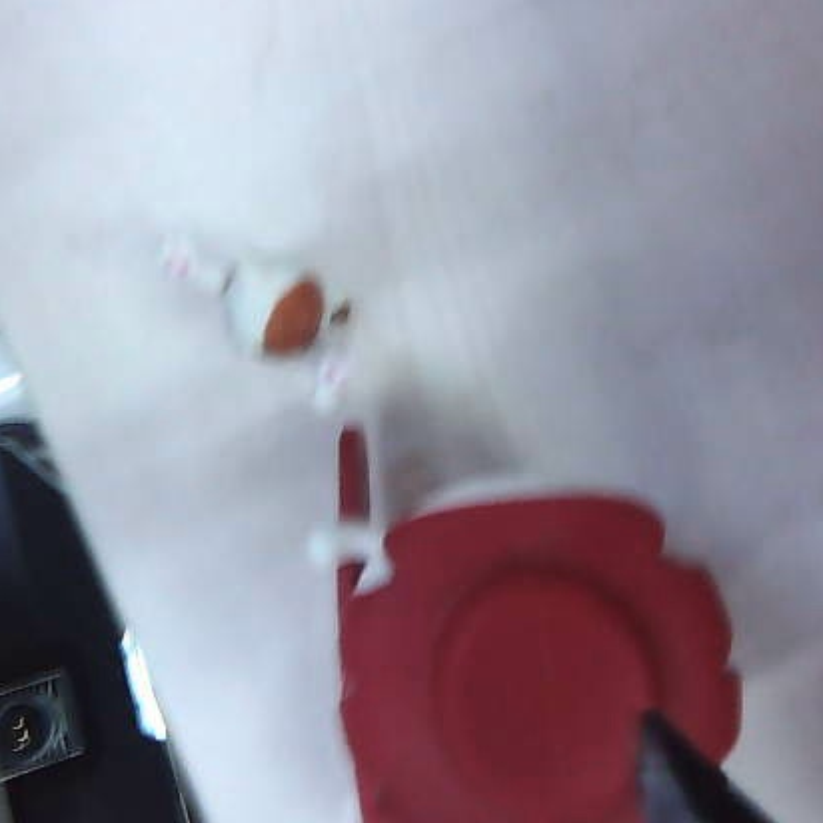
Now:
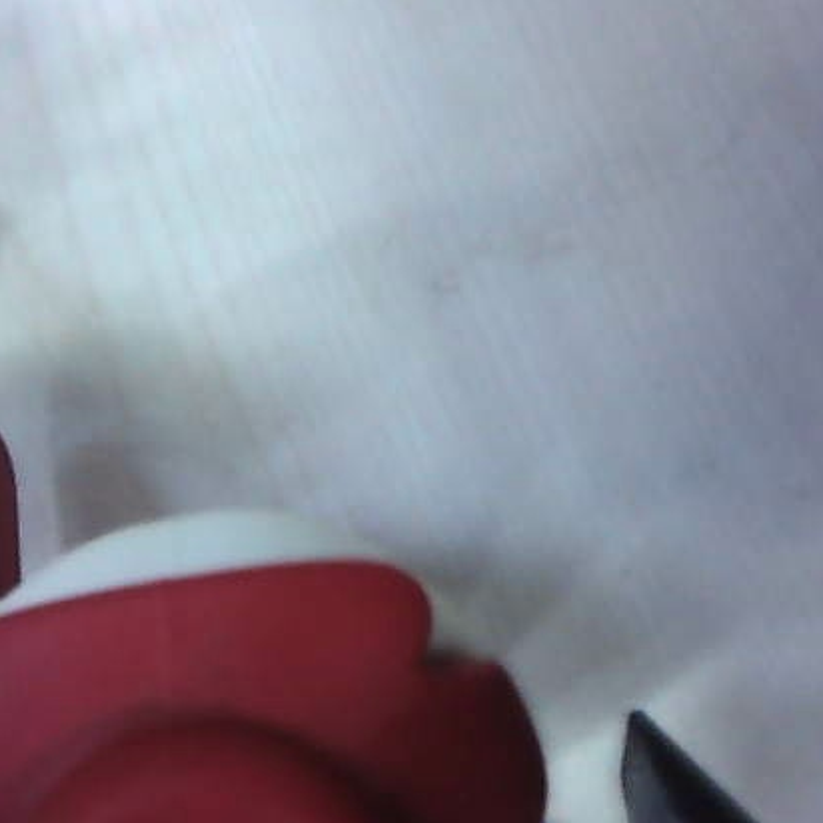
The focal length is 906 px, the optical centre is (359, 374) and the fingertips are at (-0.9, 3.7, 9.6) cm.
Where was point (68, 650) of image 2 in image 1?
[471, 528]
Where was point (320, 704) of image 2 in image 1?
[603, 566]
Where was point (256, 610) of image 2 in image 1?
[569, 514]
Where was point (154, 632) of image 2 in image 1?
[512, 523]
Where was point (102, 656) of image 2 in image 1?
[489, 531]
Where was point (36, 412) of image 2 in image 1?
[373, 430]
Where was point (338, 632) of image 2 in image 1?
[611, 531]
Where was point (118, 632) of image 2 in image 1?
[497, 520]
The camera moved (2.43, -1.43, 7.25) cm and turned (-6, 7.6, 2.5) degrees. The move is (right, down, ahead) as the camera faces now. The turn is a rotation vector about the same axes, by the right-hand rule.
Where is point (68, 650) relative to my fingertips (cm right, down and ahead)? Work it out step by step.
Match in image 1: (471, 528)
Lens distortion: small
Corrected for the turn = (471, 528) rotated by (6, -7.6, -2.5) degrees = (354, 429)
Shift in x = 354 - 68 = 286 px
Pixels from centre = 354 - 359 = -5 px
Depth = (focal length * move right - pixels from centre * move ahead) / shift = (906 * 2.43 - (-5) * 7.25) / 286 = (2201.58 - (-36.25)) / 286 = 2237.83 / 286 = 7.8 cm
Right of the camera = (x - centre x) * depth / focal length = (68 - 359) * 7.8 / 906 = -2.5 cm
Down from the camera = (y - centre y) * depth / focal length = (650 - 374) * 7.8 / 906 = 2.4 cm
Offset = (right, down, depth) - fingertips = (-2.5, 2.4, 7.8) - (-0.9, 3.7, 9.6) = (-1.6, -1.3, -1.8) cm
If I closed now, would that point be between the fingertips? no
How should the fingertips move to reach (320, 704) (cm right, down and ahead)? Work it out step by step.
Match in image 1: (603, 566)
Lens distortion: small
Corrected for the turn = (603, 566) rotated by (6, -7.6, -2.5) degrees = (481, 457)
Shift in y = 457 - 704 = -247 px
Pixels from centre = 457 - 374 = 83 px
Depth = (focal length * move down - pixels from centre * move ahead) / shift = (906 * (-1.43) - 83 * 7.25) / (-247) = (-1295.58 - 601.75) / (-247) = -1897.33 / (-247) = 7.7 cm
Right of the camera = (x - centre x) * depth / focal length = (320 - 359) * 7.7 / 906 = -0.3 cm
Down from the camera = (y - centre y) * depth / focal length = (704 - 374) * 7.7 / 906 = 2.8 cm
Offset = (right, down, depth) - fingertips = (-0.3, 2.8, 7.7) - (-0.9, 3.7, 9.6) = (0.6, -0.9, -1.9) cm
If I closed now, would that point be between the fingertips? maybe
